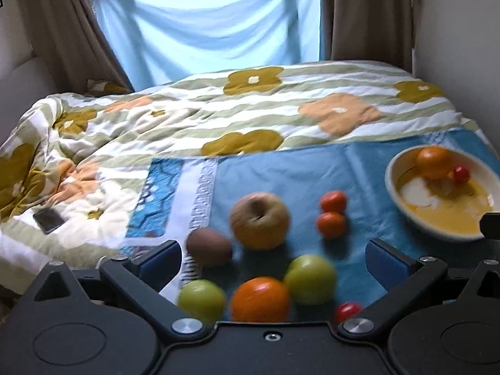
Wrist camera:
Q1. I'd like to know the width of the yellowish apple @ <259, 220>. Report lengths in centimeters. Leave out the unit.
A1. 7

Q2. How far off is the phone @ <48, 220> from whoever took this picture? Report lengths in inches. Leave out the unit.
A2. 27

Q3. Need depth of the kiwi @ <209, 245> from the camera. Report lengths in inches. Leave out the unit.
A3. 13

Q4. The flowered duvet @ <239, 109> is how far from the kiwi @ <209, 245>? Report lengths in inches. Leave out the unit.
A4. 33

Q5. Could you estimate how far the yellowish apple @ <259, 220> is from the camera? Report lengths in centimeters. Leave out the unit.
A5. 33

